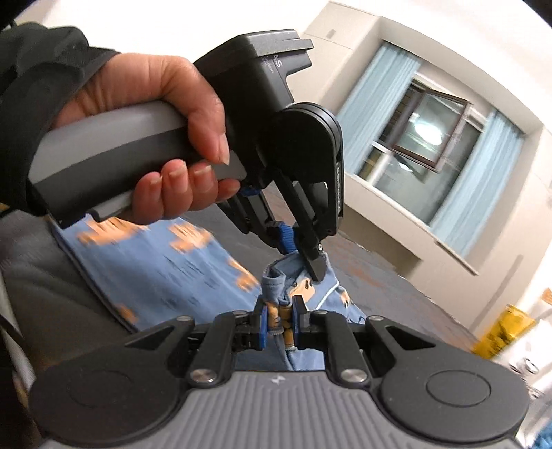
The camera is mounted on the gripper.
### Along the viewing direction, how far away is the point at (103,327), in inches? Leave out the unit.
6

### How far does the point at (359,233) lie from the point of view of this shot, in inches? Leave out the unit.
86

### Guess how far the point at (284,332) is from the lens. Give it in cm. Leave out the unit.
13

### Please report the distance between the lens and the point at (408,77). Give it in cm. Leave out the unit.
193

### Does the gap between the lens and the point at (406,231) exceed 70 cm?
yes

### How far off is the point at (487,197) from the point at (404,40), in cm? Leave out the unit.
171

